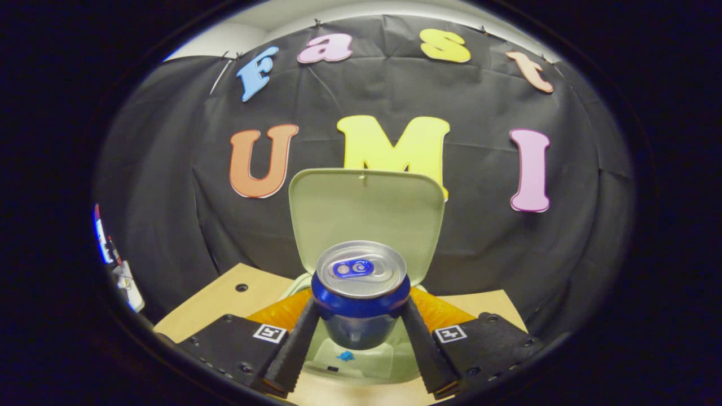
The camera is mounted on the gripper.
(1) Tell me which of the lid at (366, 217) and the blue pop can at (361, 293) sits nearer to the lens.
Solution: The blue pop can.
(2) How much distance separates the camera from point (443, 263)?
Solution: About 0.539 meters.
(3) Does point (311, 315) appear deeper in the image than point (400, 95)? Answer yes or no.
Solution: No.
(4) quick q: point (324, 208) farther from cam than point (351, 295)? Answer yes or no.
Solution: Yes.
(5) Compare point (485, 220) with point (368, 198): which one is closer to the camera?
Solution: Point (368, 198).
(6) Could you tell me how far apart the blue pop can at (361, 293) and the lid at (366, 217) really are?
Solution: About 0.135 meters.
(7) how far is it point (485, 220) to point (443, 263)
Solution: About 0.213 meters.
